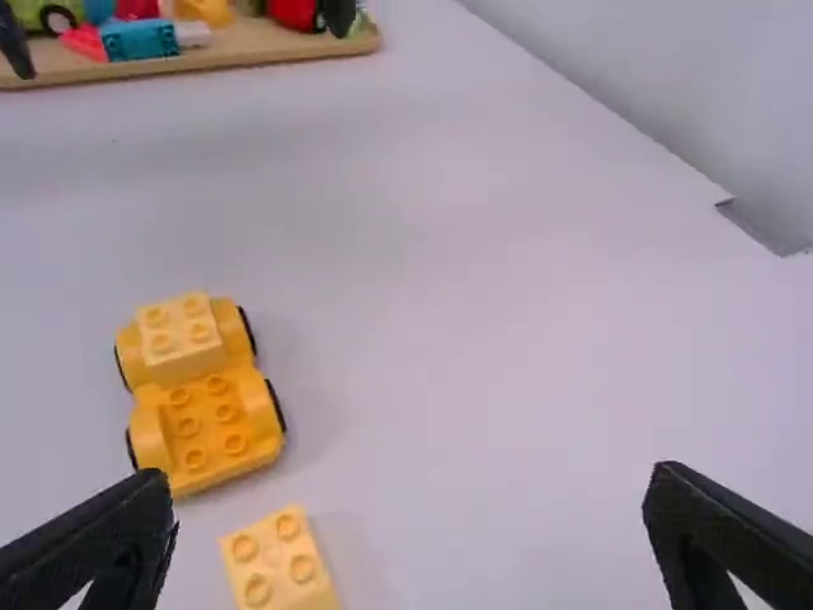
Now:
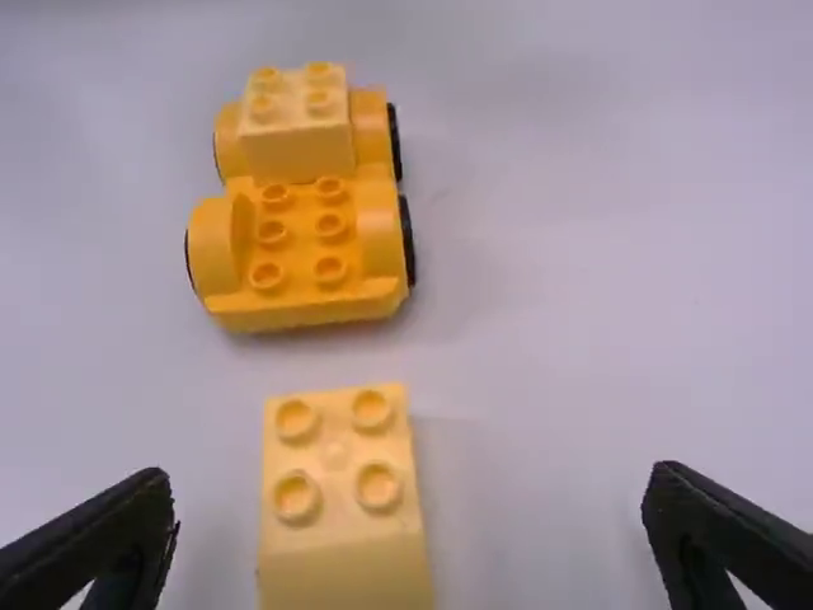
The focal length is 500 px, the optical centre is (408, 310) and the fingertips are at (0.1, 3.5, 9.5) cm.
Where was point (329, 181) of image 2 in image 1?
[214, 378]
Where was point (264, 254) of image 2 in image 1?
[186, 443]
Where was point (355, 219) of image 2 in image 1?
[242, 405]
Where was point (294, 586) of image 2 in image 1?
out of view
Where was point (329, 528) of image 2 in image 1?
[280, 599]
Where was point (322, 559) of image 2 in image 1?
out of view
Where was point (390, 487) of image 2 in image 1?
[309, 566]
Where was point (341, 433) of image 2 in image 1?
[273, 545]
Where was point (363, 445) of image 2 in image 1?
[288, 547]
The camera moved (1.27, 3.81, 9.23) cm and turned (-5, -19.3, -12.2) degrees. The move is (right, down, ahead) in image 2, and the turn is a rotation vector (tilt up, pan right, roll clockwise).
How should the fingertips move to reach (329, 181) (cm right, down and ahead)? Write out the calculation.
In image 1: (214, 378)
Lens distortion: small
Corrected for the turn = (214, 378) rotated by (5, 19.3, 12.2) degrees = (386, 309)
Parallax in y = 309 - 181 = 128 px
Pixels from centre = 309 - 310 = -1 px
Depth = (focal length * move down - pixels from centre * move ahead) / parallax = (500 * 3.81 - (-1) * 9.23) / 128 = (1905 - (-9.23)) / 128 = 1914.23 / 128 = 15.0 cm
Right of the camera = (x - centre x) * depth / focal length = (329 - 408) * 15.0 / 500 = -2.4 cm
Down from the camera = (y - centre y) * depth / focal length = (181 - 310) * 15.0 / 500 = -3.9 cm
Offset = (right, down, depth) - fingertips = (-2.4, -3.9, 15.0) - (0.1, 3.5, 9.5) = (-2.5, -7.4, 5.5) cm
Between the fingers? no
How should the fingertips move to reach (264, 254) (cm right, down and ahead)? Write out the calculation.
In image 1: (186, 443)
Lens distortion: small
Corrected for the turn = (186, 443) rotated by (5, 19.3, 12.2) degrees = (352, 360)
Parallax in y = 360 - 254 = 106 px
Pixels from centre = 360 - 310 = 50 px
Depth = (focal length * move down - pixels from centre * move ahead) / parallax = (500 * 3.81 - 50 * 9.23) / 106 = (1905 - 461.5) / 106 = 1443.5 / 106 = 13.6 cm
Right of the camera = (x - centre x) * depth / focal length = (264 - 408) * 13.6 / 500 = -3.9 cm
Down from the camera = (y - centre y) * depth / focal length = (254 - 310) * 13.6 / 500 = -1.5 cm
Offset = (right, down, depth) - fingertips = (-3.9, -1.5, 13.6) - (0.1, 3.5, 9.5) = (-4.0, -5.0, 4.1) cm
Between the fingers? no
